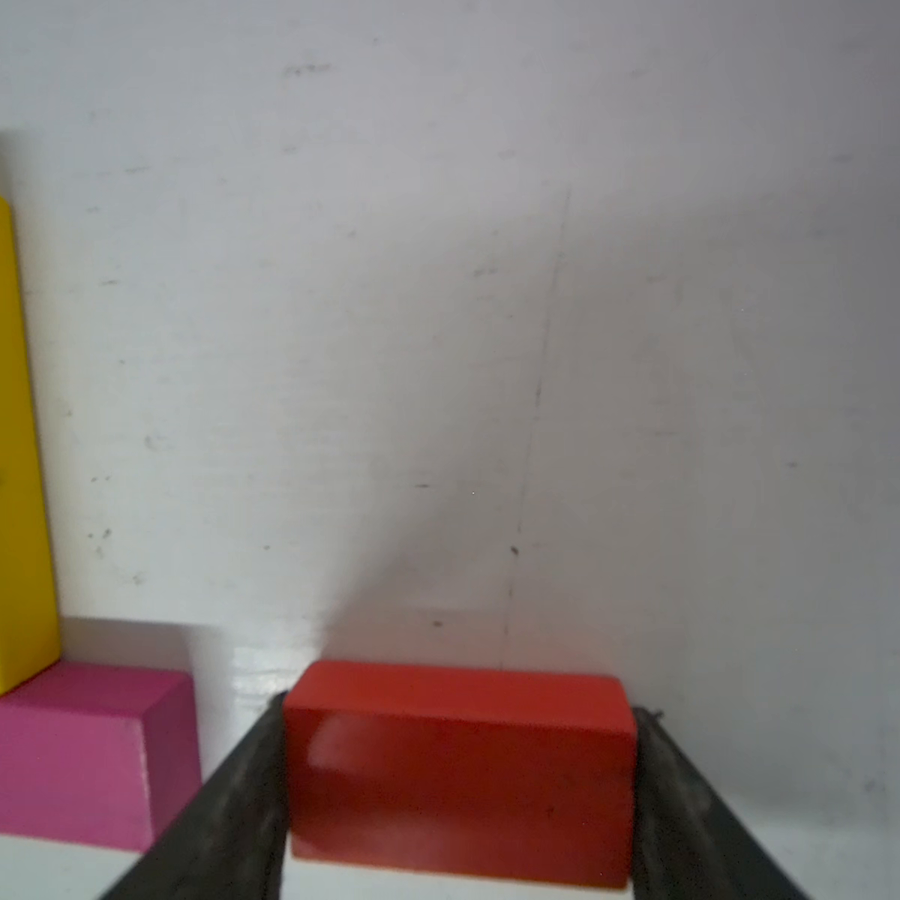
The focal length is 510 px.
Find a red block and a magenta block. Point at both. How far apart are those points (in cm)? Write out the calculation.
Red block: pixel (451, 770), depth ≈ 8.4 cm
Magenta block: pixel (61, 760), depth ≈ 9.8 cm
Difference across the image ≈ 7.6 cm
Depth difference = 9.8 - 8.4 = 1.4 cm
Total distance = √(difference across the image² + depth difference²) = √(7.6² + 1.4²) = 7.7 cm
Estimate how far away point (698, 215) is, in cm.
8.3
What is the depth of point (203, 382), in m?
0.098
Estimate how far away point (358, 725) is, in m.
0.085
